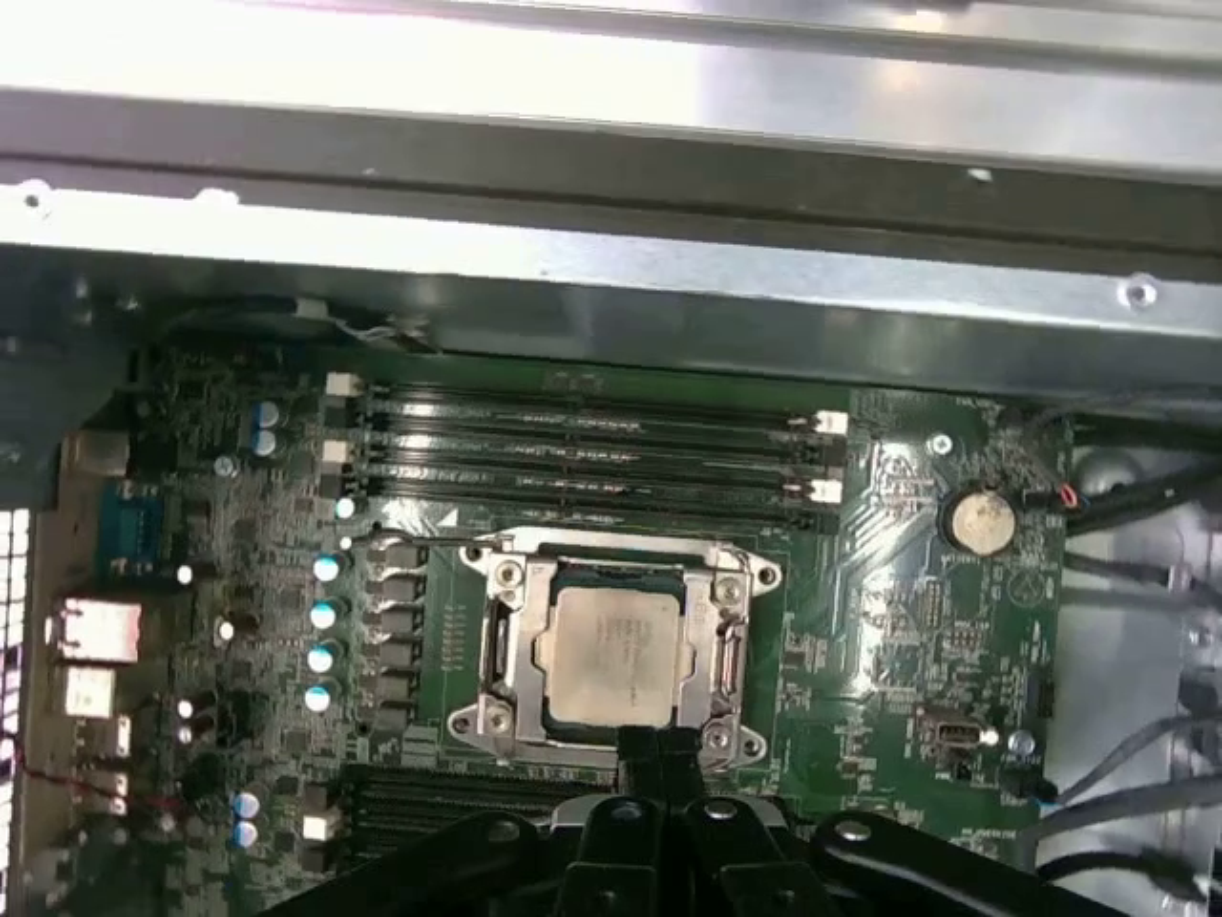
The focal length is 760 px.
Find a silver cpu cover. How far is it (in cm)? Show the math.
Position in the image: (613, 631)
Edges: (482, 641), (745, 661)
Size in pixels = √((745 − 482)² + (661 − 641)²) = 264 px
True size ≈ 8.3 cm
Distance from the camera = focal length × true size ÷ size in pixels = 760 × 8.3 ÷ 264 = 23.9 cm
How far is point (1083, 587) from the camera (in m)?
0.26
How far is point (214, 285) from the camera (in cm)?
17.4
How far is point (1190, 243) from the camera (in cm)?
9.3
